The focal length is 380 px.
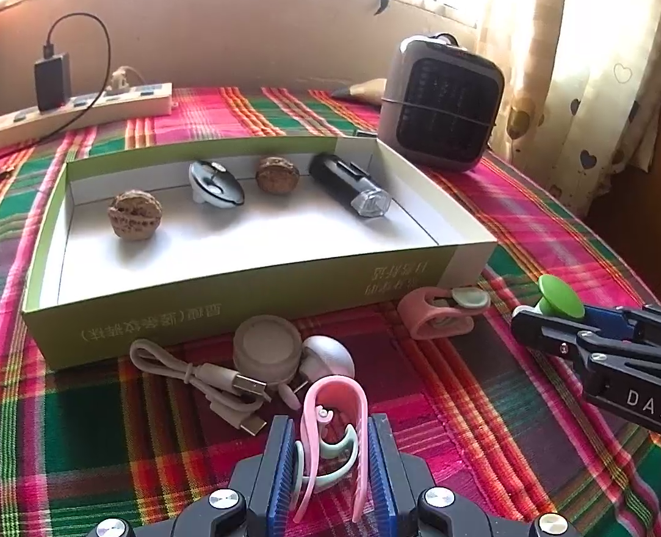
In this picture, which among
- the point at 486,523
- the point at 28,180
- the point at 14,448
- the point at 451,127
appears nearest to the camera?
the point at 486,523

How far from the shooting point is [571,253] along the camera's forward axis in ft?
1.032

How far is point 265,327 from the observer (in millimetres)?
147

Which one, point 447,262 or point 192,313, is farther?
point 447,262

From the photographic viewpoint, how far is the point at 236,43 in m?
0.531

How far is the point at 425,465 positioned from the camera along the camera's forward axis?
0.083 m

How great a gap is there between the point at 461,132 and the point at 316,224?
207 millimetres

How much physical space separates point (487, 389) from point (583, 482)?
7.3cm

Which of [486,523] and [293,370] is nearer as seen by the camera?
[486,523]

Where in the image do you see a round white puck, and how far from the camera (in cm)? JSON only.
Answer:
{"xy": [268, 346], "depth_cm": 14.2}

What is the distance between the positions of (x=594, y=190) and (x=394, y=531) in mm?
1052

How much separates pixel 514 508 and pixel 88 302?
0.614 ft

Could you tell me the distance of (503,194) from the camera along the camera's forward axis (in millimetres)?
379

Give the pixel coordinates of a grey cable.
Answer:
(195, 373)

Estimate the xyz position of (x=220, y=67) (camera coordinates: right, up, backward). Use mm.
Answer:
(-179, 342, -546)

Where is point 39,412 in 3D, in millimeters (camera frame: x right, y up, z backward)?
(-120, -53, -111)

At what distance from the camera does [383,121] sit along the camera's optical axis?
0.356 m

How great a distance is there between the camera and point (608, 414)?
0.549 feet

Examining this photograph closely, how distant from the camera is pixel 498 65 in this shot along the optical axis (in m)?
0.537

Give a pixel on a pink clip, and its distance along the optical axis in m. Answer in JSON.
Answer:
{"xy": [337, 390], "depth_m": 0.121}
